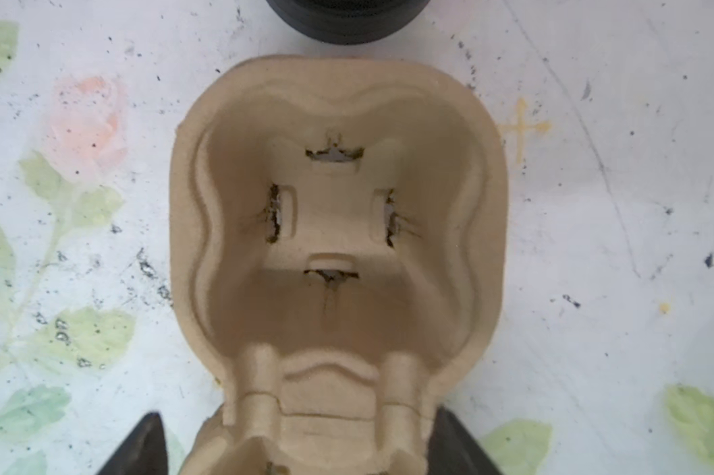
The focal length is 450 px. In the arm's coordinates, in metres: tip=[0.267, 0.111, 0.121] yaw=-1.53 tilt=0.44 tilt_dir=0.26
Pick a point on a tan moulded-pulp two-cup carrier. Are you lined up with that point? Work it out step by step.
Tan moulded-pulp two-cup carrier: at (338, 168)
Going straight down, the gripper lands at: (312, 314)
Offset right in the image: about 0.010 m
Offset up in the image: about 0.051 m
Image right, in the arm's axes = (cos(yaw), sin(yaw)) = (cos(-1.53), sin(-1.53)) = (0.041, -0.999)
Image up, in the arm's axes = (-sin(yaw), cos(yaw)) = (0.999, 0.041)
Move = offset right * image right + offset up * image up = 0.010 * (0.041, -0.999) + 0.051 * (0.999, 0.041) = (0.051, -0.008) m
Goal = tip + move = (0.267, 0.111) + (0.051, -0.008) = (0.318, 0.103) m
Distance to move = sqrt(0.051^2 + (-0.008)^2) = 0.052 m
Lined up (within 0.02 m)? 0.052 >= 0.02, so no
